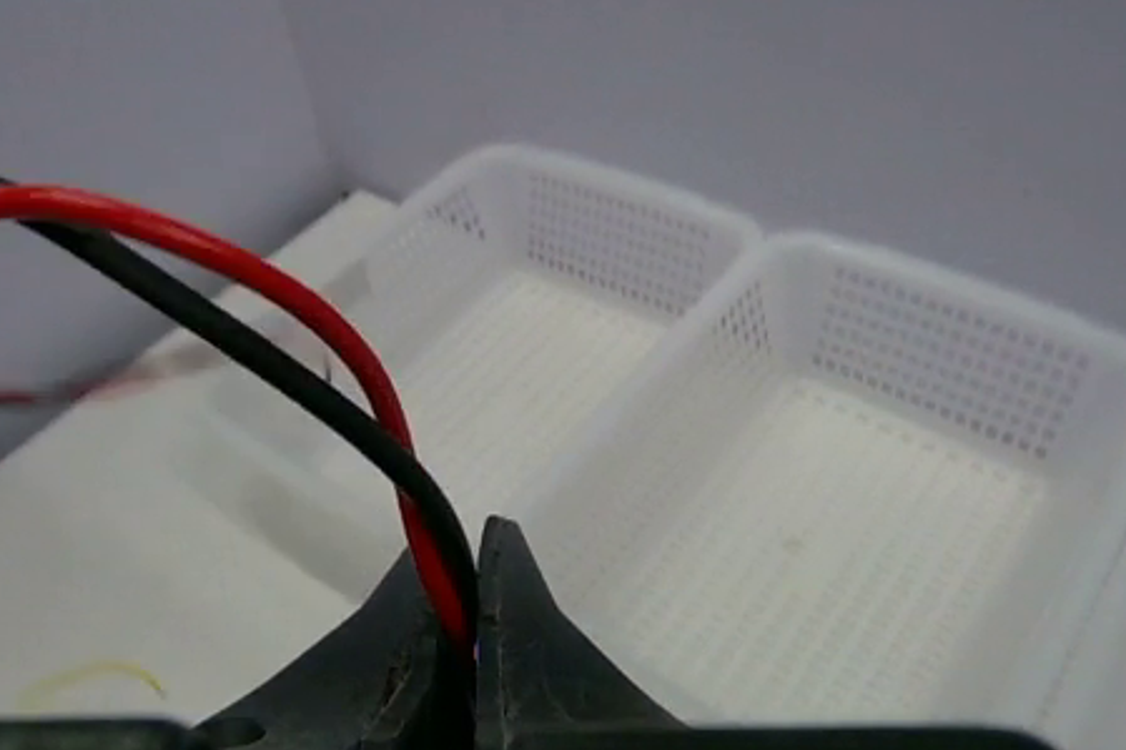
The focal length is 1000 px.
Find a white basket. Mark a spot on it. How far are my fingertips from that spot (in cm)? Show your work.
Where the fingertips would meet: at (472, 544), depth: about 14.9 cm
White basket: at (848, 507), depth: about 63.4 cm
Forward = object depth - fingertip depth = 63.4 - 14.9 = 48.5 cm
Right of the fingertips: about 22.4 cm
Down from the fingertips: about 4.0 cm
Distance = sqrt(forward^2 + right^2 + down^2) = sqrt(48.5^2 + 22.4^2 + 4.0^2) = 53.6 cm
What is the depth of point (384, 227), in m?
0.74
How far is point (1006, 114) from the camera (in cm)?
53.7
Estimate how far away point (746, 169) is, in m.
0.68
